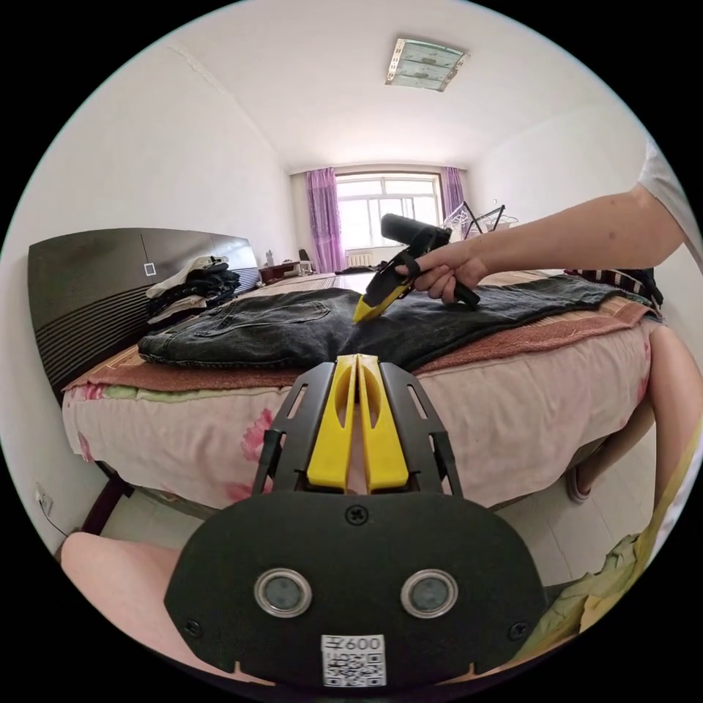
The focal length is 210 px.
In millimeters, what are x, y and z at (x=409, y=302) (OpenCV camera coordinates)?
(137, -137, 490)

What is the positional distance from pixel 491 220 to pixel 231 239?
507.3 cm

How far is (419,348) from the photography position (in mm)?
280

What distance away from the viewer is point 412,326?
0.339 meters

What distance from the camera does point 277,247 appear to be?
4.010 m

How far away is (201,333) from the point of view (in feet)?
1.214

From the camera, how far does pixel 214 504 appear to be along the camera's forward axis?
0.815 feet

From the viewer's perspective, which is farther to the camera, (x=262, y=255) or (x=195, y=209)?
(x=262, y=255)

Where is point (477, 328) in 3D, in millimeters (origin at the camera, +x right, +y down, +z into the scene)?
(206, -49, 310)

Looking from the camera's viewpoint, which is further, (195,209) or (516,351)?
(195,209)

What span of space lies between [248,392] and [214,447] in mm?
97

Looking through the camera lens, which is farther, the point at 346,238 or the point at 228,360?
the point at 346,238

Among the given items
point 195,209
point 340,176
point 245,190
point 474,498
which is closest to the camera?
point 474,498

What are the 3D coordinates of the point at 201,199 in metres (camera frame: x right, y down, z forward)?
(-1.851, -1.903, 1.626)

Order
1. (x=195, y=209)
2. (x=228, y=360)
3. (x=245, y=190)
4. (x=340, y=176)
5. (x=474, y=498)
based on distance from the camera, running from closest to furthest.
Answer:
(x=474, y=498)
(x=228, y=360)
(x=195, y=209)
(x=245, y=190)
(x=340, y=176)

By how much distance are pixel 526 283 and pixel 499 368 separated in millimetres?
675

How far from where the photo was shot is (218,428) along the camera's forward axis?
0.802 ft

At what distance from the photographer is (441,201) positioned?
14.934 ft

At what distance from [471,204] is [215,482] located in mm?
6982

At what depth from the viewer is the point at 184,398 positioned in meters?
0.267

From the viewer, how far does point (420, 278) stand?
1.114 feet

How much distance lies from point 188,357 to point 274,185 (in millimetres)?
5415

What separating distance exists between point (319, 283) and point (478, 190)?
5.659 metres
